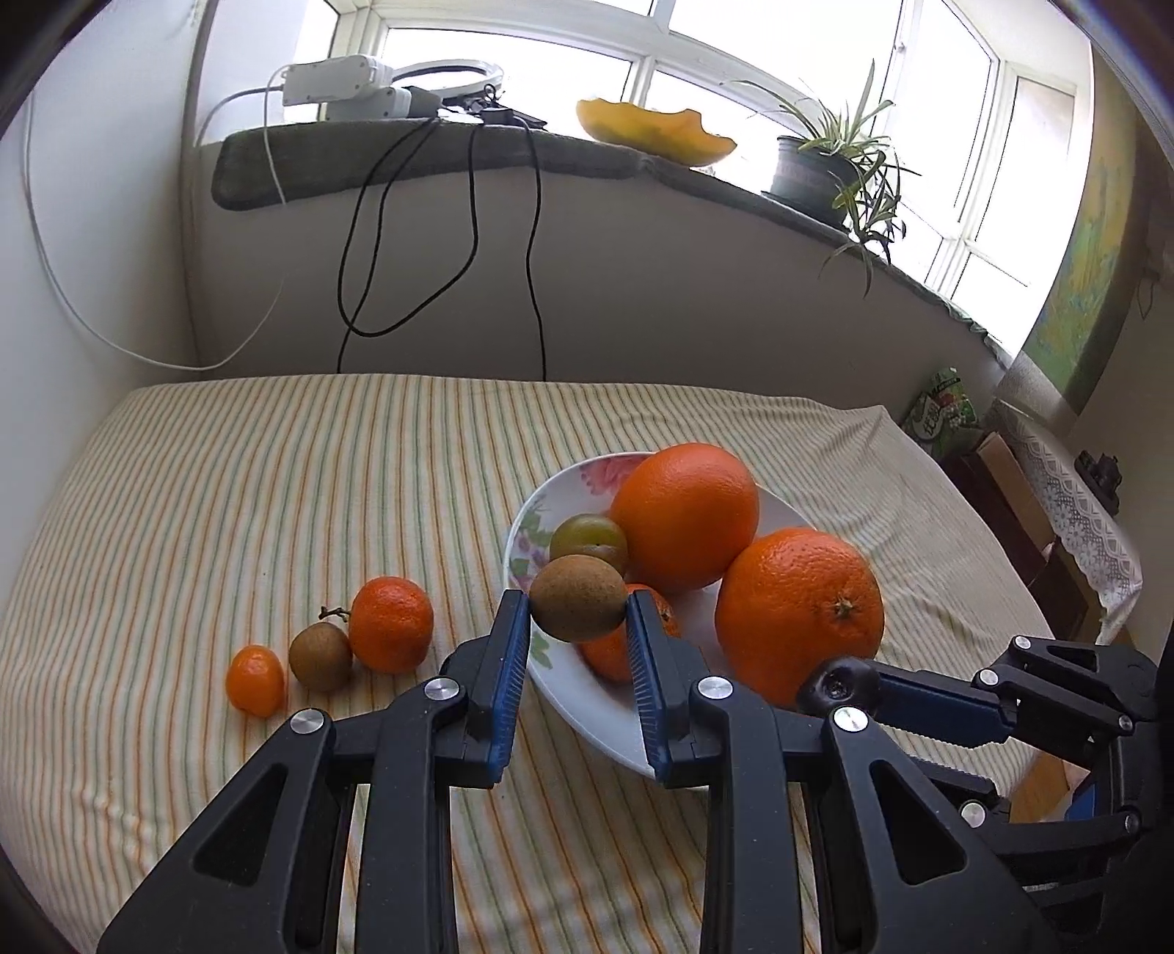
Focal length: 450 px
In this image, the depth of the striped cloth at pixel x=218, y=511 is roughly 18.5cm.
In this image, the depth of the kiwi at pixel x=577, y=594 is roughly 11.5cm.
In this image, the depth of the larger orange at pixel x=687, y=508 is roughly 17.8cm.
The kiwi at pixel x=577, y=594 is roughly 2.5cm across.
